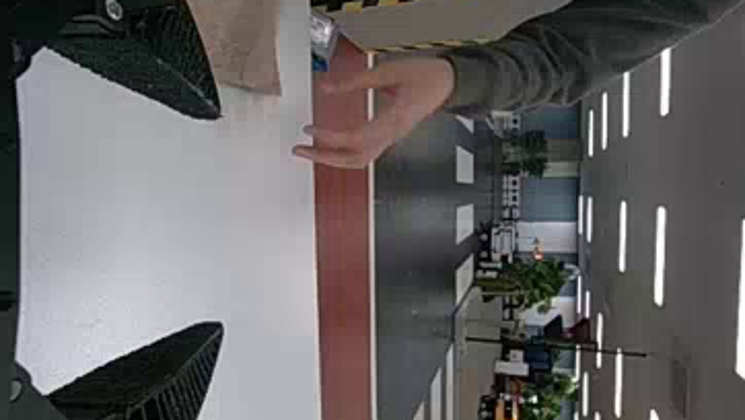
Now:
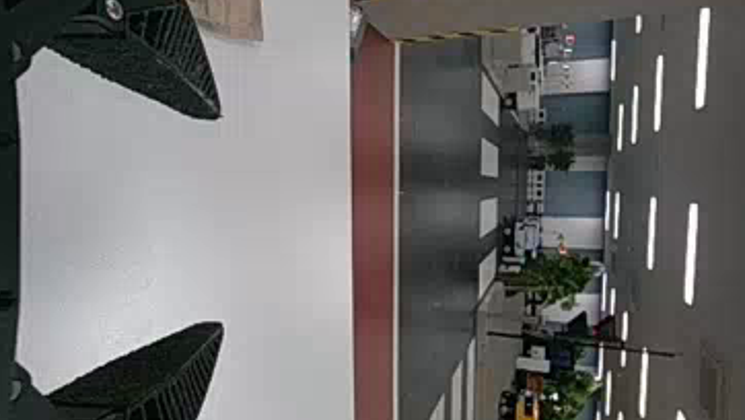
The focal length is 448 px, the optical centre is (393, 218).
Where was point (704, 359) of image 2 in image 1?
[675, 358]
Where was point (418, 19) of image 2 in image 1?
[390, 30]
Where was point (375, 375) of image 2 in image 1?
[353, 385]
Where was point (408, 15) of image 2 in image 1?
[380, 26]
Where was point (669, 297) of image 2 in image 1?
[641, 298]
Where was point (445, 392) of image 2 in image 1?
[424, 399]
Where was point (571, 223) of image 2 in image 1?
[546, 227]
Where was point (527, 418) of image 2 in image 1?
out of view
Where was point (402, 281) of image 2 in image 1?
[379, 289]
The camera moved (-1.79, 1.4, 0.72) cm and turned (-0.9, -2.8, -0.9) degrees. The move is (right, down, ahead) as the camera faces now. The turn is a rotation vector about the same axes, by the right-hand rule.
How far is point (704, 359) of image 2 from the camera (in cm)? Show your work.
Match in image 1: (675, 358)
Lens distortion: small
Without the rotation = (675, 358) rotated by (0.9, 2.8, 0.9) degrees = (703, 359)
Disparity in x = 703 - 704 = -1 px, too small to triangulate
Depth ≈ 498.6 cm
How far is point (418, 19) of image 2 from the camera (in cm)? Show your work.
Match in image 1: (390, 30)
Lens distortion: small
Without the rotation = (390, 30) rotated by (0.9, 2.8, 0.9) degrees = (415, 22)
Disparity in x = 415 - 418 = -3 px, too small to triangulate
Depth ≈ 250.3 cm
